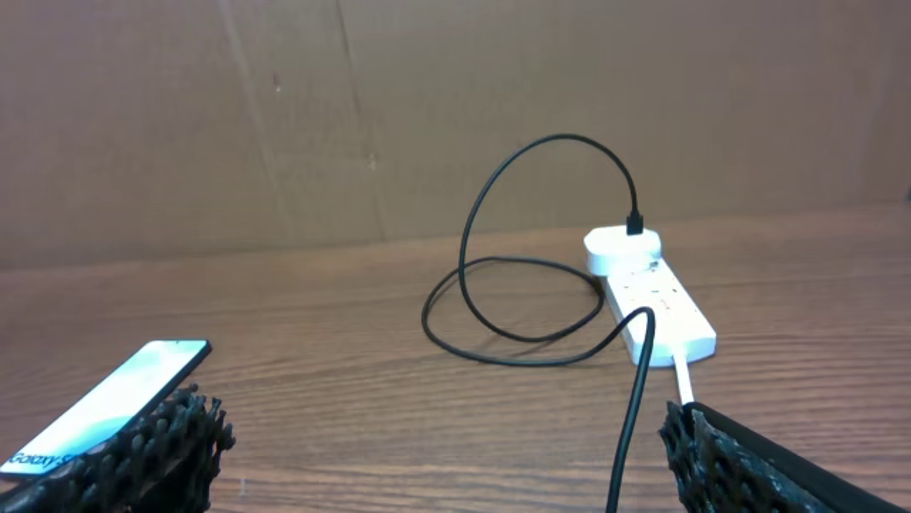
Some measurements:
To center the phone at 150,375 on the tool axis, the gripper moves 28.0 cm to the left and 20.6 cm down.
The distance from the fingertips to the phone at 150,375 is 43.7 cm.
